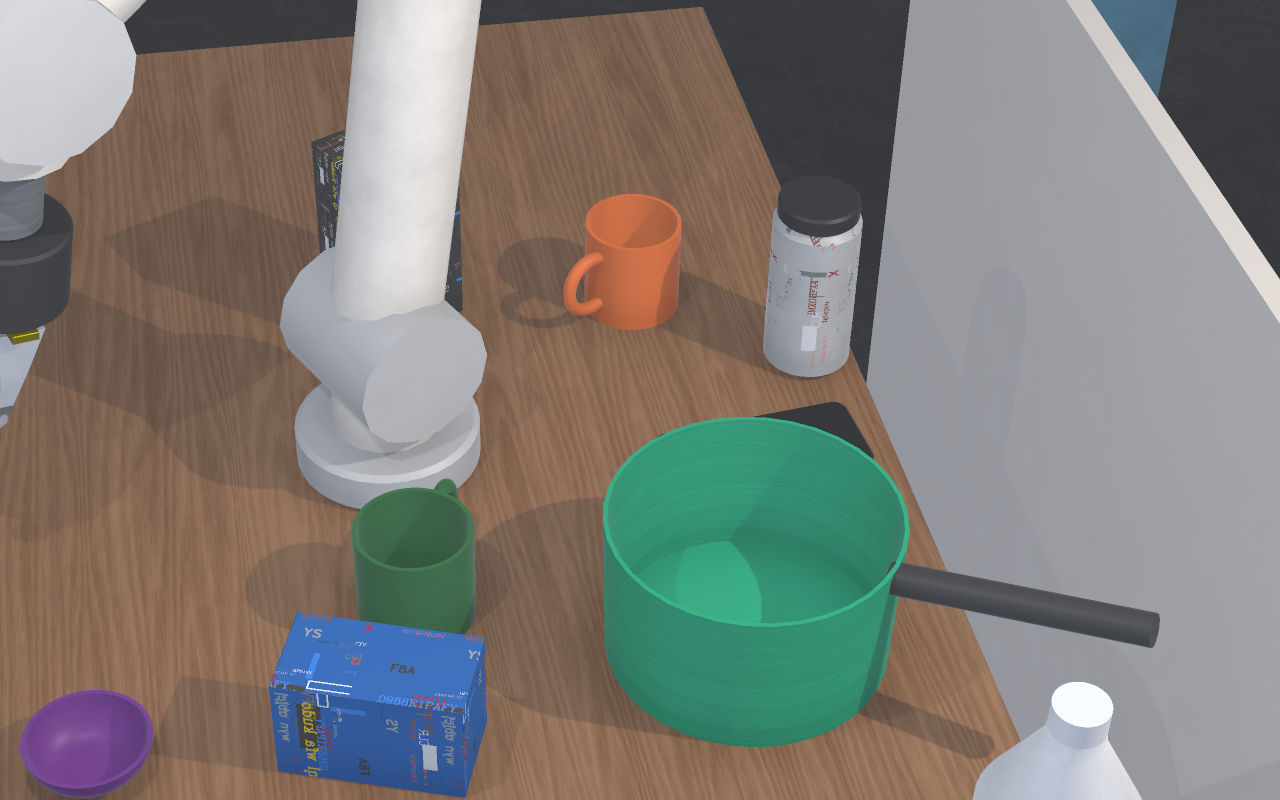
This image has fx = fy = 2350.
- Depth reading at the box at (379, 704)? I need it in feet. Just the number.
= 4.7
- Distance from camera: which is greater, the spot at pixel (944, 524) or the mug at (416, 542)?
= spot at pixel (944, 524)
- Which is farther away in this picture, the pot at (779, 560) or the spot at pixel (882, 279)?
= spot at pixel (882, 279)
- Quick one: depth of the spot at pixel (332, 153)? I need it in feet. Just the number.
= 5.7
